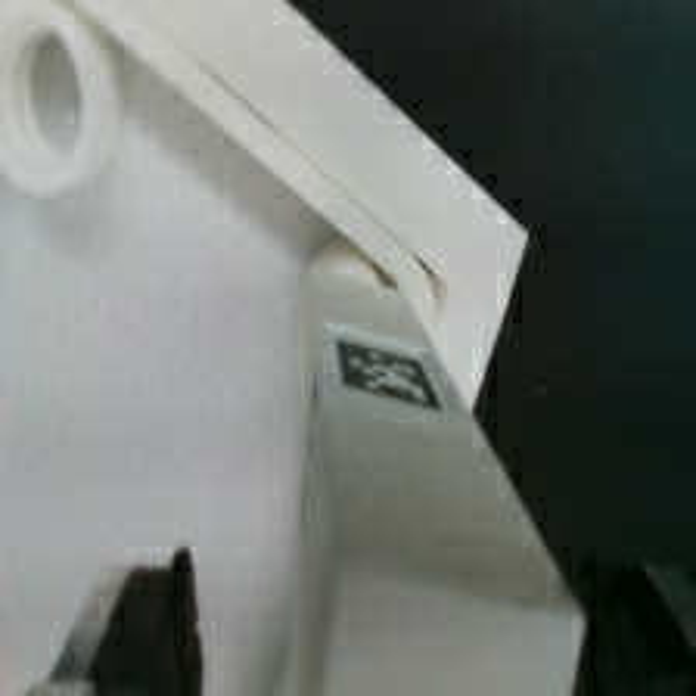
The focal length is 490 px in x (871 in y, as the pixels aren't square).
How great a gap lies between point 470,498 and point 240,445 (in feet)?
0.451

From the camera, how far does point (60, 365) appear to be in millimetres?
180

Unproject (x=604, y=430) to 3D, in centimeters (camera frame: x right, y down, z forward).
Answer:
(10.8, 2.1, 21.3)

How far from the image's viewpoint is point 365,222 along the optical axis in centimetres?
15.9

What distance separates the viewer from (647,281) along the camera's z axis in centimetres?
20.4

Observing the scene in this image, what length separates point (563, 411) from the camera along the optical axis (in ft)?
0.686

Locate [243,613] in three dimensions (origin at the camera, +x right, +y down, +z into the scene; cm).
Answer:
(-4.5, 6.4, 20.5)

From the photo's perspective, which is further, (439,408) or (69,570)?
(69,570)

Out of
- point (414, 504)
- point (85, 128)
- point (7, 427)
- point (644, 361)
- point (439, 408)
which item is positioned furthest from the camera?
point (644, 361)

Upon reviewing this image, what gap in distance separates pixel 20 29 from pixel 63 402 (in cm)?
7.6

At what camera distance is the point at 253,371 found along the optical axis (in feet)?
0.620

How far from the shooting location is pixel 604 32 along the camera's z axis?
0.186 m

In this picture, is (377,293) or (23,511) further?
(23,511)

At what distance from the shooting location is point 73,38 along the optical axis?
0.141 metres

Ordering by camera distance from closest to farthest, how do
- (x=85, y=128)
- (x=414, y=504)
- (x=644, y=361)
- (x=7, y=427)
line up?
(x=414, y=504)
(x=85, y=128)
(x=7, y=427)
(x=644, y=361)

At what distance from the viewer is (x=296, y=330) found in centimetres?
18.8

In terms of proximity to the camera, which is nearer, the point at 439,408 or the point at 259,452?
the point at 439,408

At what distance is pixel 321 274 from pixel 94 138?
0.236ft

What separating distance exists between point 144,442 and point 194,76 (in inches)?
3.35

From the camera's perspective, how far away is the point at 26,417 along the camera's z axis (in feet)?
0.596

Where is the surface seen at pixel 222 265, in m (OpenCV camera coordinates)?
(-0.048, -0.016, 0.181)

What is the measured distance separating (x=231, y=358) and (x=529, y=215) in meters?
0.120

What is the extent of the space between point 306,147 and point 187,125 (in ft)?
0.155
